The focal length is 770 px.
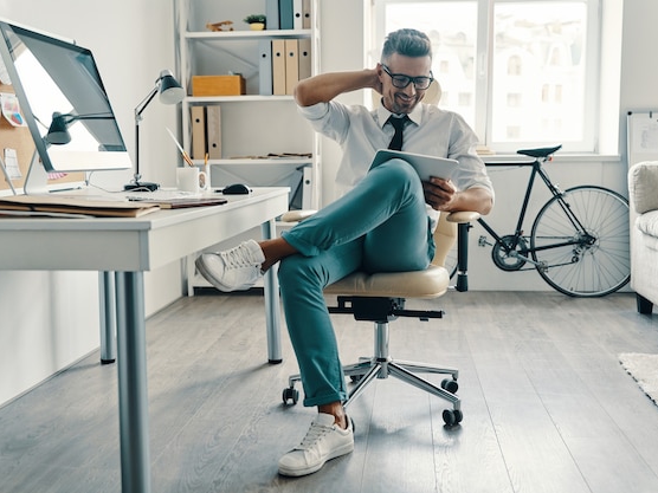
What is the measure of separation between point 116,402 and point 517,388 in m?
1.26

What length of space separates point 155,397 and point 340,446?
29.8 inches

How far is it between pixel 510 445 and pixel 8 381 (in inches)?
59.2

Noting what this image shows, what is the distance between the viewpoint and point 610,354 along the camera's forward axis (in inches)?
113

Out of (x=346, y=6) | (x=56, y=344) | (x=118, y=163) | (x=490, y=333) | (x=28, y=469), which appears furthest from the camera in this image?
(x=346, y=6)

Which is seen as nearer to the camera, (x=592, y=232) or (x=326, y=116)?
(x=326, y=116)

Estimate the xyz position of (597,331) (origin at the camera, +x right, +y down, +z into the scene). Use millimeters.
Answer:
(1145, 364, 3275)

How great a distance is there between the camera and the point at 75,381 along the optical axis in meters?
2.56

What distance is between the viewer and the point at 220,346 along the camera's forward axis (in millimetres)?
3016

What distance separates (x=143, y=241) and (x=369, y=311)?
86 cm

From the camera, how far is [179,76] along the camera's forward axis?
13.4 feet

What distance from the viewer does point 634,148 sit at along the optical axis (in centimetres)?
411

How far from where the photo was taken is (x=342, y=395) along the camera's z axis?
73.5 inches

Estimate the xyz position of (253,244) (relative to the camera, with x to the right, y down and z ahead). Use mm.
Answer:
(-184, -6, 1875)

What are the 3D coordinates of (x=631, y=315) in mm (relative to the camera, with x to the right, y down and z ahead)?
(1427, 324, 3620)

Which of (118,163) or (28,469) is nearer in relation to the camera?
(28,469)

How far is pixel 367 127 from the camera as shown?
249cm

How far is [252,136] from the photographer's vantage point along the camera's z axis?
14.2 feet

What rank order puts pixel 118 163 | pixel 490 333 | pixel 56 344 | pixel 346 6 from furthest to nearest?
pixel 346 6 → pixel 490 333 → pixel 56 344 → pixel 118 163

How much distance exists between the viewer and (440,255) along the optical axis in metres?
2.37

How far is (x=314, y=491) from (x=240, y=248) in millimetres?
593

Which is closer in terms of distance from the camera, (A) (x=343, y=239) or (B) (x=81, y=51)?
(A) (x=343, y=239)

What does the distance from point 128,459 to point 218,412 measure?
78 centimetres
